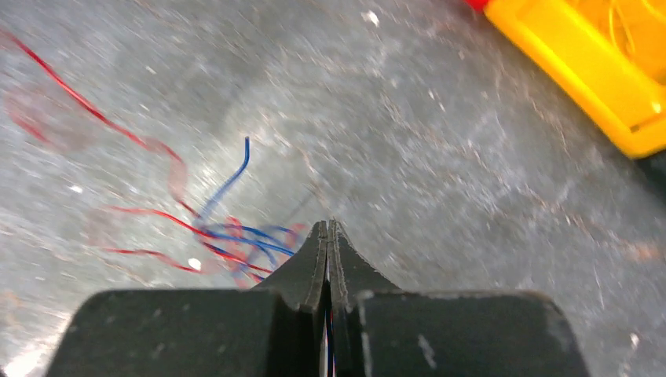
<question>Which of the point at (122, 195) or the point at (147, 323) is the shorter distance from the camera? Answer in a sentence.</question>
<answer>The closer one is the point at (147, 323).</answer>
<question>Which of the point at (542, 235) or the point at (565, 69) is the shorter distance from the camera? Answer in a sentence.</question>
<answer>The closer one is the point at (565, 69).</answer>
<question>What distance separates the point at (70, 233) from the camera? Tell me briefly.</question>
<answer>Roughly 233mm.</answer>
